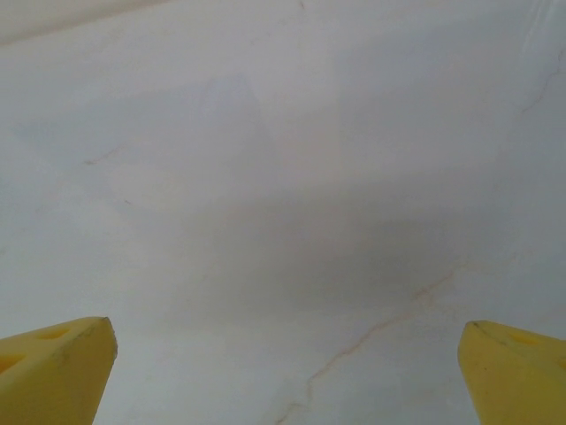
What's the range from the camera to the surface at <397, 272>? [meters]
=> Roughly 0.201 m.
What's the range from the camera to the surface at <238, 203>? [meters]
=> Roughly 0.249 m.
What's the range from the camera to the surface at <459, 330>? [meters]
=> Roughly 0.180 m.
What's the range from the camera to the surface at <270, 177>? [meters]
=> Roughly 0.253 m.
What's the range from the camera to the surface at <31, 351>? [meters]
=> Roughly 0.072 m.
What's the range from the camera to the surface at <321, 172>? [meters]
=> Roughly 0.246 m.
What distance separates the surface at <259, 308> from the camera? [meters]
=> Roughly 0.209 m.
Say how far the surface at <459, 330> is from the surface at <270, 177>. [meters]
=> Roughly 0.152 m.
